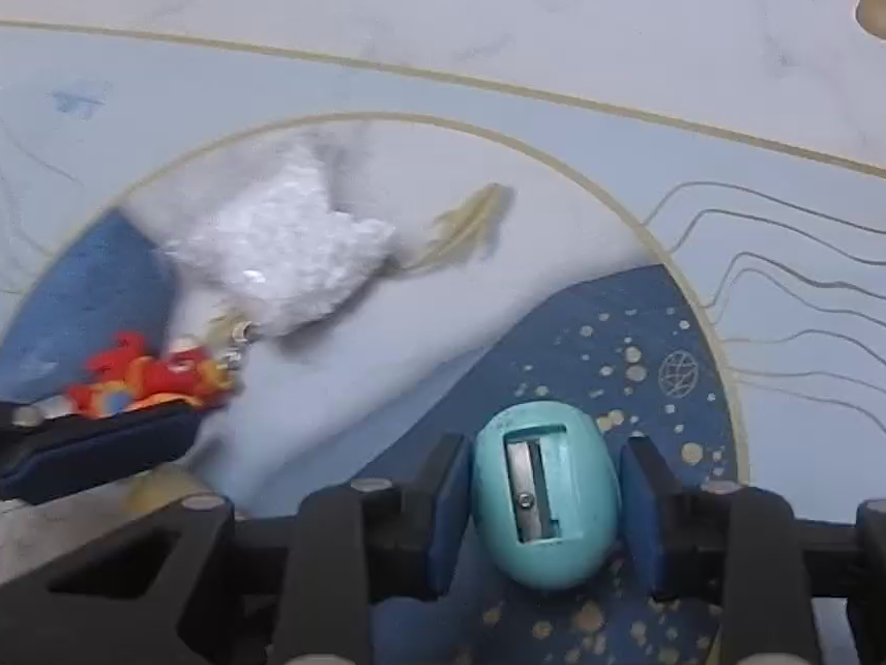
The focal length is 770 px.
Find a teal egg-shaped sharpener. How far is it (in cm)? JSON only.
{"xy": [545, 481], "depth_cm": 13.1}
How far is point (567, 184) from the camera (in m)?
0.240
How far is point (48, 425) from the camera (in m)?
0.151
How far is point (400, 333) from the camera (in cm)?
21.6
